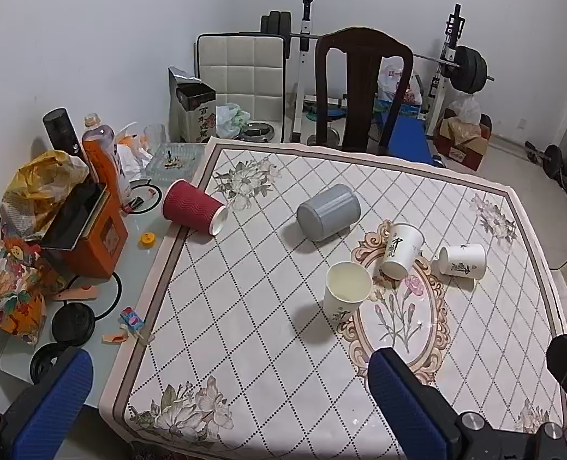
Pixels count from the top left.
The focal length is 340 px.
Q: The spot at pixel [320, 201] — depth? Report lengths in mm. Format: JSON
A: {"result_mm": 618}
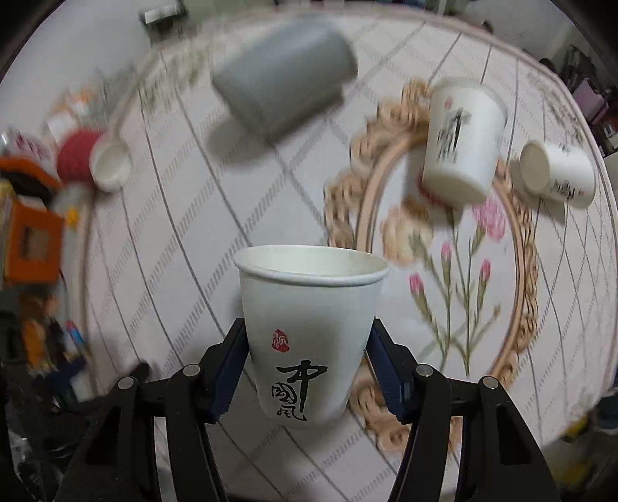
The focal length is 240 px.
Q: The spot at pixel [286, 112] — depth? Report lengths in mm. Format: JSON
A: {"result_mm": 163}
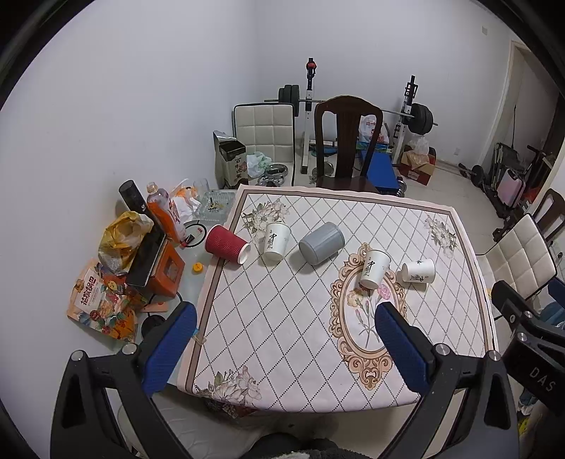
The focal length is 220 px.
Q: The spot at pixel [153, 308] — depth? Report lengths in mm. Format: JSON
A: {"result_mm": 516}
